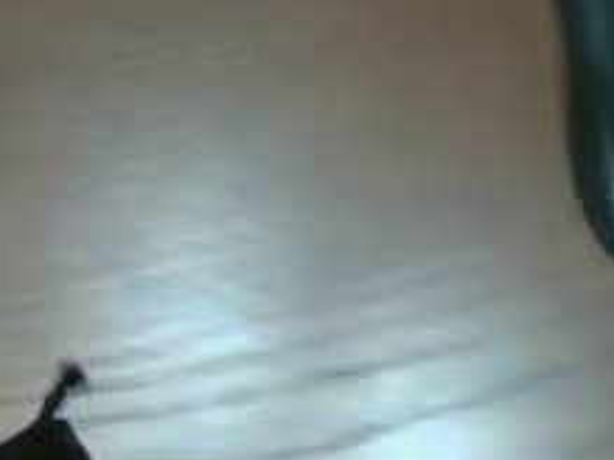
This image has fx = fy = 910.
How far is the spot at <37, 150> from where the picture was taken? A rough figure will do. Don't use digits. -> Nineteen centimetres
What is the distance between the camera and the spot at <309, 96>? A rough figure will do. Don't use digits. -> Eighteen centimetres
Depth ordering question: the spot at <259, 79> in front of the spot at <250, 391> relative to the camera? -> Yes
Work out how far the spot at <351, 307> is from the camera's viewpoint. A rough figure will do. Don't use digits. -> Twenty centimetres
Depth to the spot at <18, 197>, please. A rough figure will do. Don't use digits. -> Twenty centimetres
